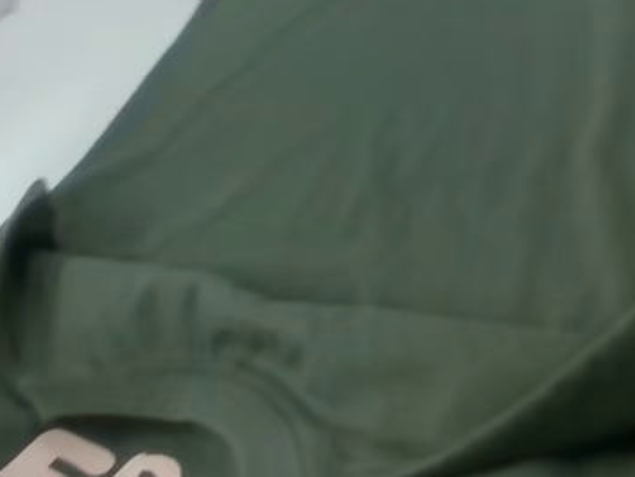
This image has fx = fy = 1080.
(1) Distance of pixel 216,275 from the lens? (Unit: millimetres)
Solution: Looks like 477 millimetres.
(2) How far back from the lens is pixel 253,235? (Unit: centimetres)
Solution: Estimated at 48.6 centimetres.
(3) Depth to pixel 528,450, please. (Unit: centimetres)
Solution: The camera is 32.8 centimetres from pixel 528,450.
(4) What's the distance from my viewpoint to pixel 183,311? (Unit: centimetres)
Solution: It's 45.8 centimetres away.
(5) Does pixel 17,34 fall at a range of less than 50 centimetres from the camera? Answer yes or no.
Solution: No
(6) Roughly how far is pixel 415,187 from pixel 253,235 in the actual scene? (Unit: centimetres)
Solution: They're about 8.1 centimetres apart.
